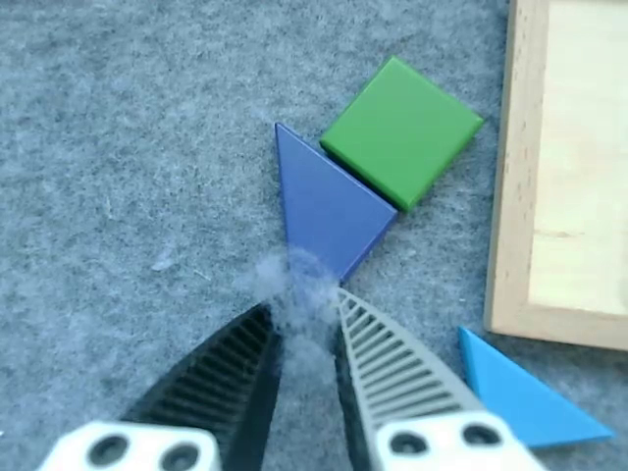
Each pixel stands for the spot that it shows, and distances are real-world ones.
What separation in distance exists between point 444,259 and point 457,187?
0.023 meters

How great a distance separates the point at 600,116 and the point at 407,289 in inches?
3.00

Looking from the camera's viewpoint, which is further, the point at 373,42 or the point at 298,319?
the point at 373,42

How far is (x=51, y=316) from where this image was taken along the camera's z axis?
0.467 feet

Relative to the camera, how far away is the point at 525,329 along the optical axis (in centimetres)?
12.3

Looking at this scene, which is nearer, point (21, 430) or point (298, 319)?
point (298, 319)

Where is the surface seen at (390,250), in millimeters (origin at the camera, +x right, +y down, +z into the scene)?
(23, 5, 135)

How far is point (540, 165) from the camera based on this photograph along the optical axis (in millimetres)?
127

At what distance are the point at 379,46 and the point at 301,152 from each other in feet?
0.154

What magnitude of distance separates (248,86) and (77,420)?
0.388 feet

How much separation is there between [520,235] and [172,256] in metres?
0.105

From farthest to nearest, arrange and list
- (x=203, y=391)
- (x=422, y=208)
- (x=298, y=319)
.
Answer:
1. (x=422, y=208)
2. (x=298, y=319)
3. (x=203, y=391)

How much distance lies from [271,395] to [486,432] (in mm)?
52

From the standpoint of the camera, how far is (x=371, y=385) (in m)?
0.087

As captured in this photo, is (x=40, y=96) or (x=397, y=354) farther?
(x=40, y=96)

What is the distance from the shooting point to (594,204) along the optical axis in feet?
0.418

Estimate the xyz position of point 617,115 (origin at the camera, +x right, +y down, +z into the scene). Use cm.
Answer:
(8.9, -3.5, 13.0)

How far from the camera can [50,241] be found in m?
0.146

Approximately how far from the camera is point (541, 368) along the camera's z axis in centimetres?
12.7

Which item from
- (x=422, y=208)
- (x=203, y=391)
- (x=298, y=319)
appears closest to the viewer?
(x=203, y=391)

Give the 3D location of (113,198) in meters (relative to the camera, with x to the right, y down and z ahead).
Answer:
(-0.066, -0.012, 0.146)

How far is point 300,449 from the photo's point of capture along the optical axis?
0.425ft

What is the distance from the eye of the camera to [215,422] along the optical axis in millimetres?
83
